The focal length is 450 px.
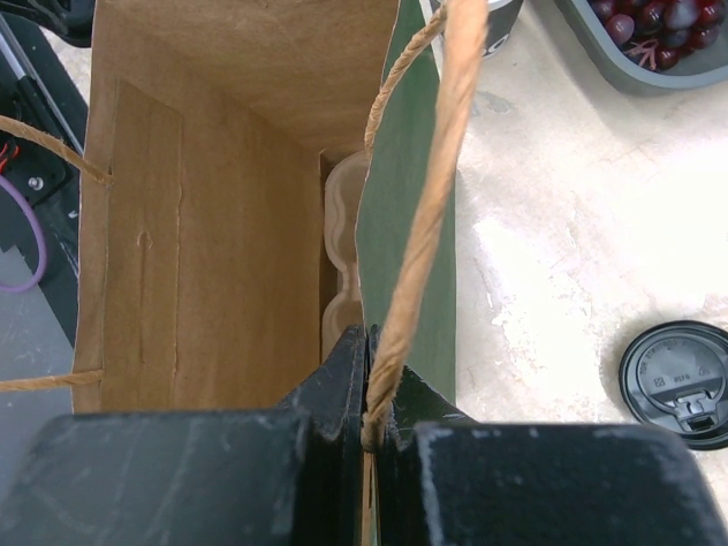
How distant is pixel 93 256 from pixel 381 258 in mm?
117

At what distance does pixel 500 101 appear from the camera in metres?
0.395

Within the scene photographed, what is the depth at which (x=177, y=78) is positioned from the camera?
0.700ft

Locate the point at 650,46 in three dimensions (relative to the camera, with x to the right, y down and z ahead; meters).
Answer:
(0.224, -0.177, 0.348)

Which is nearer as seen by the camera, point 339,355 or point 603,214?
point 339,355

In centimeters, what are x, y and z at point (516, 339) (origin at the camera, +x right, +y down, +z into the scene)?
(13.1, 5.7, 38.6)

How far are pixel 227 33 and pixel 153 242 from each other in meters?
0.097

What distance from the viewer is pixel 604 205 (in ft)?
1.226

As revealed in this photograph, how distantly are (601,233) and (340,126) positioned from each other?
0.765ft

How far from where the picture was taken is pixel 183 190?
0.734 feet

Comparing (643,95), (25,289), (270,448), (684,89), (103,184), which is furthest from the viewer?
(25,289)

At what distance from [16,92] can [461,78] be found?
0.601 metres

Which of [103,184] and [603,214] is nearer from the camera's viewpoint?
[103,184]

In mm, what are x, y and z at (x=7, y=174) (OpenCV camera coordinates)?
(-385, -106, 493)

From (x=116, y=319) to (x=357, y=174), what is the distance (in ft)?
0.767

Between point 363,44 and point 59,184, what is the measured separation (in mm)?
420

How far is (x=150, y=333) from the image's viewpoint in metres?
0.204

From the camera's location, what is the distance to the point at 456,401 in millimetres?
396

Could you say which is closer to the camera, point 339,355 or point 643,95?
point 339,355

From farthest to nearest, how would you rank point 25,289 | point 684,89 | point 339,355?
1. point 25,289
2. point 684,89
3. point 339,355

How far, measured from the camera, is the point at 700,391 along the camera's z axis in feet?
1.094

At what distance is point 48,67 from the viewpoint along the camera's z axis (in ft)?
1.645

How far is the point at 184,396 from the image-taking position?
0.222 meters
